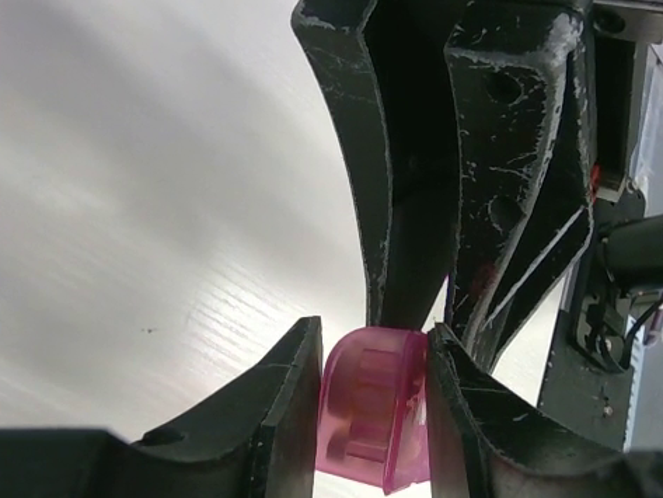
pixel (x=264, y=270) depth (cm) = 28
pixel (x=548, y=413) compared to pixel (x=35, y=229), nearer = pixel (x=35, y=229)
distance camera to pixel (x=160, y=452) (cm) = 6
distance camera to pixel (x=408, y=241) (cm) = 16
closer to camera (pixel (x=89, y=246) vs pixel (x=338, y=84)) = pixel (x=338, y=84)
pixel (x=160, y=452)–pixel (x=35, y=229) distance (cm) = 19
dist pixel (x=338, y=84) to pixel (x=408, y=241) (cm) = 5
